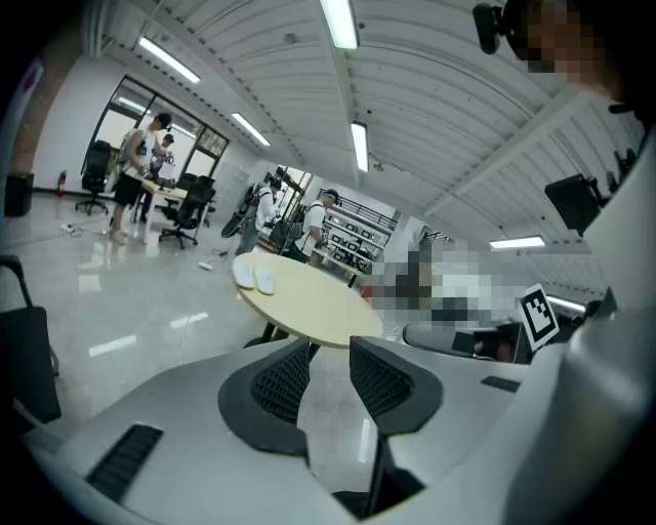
### the depth at the surface at (253,236)? [centimeters] No need to be exact. Tell me briefly.
246 centimetres.

### What's the straight distance from the surface at (228,345) over to the surface at (249,288)? [centimeters] No need to be exact. Tell me briefly.
Looks like 87 centimetres.

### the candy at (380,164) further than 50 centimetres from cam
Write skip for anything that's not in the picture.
skip

### Does this frame include the slippers?
Yes.

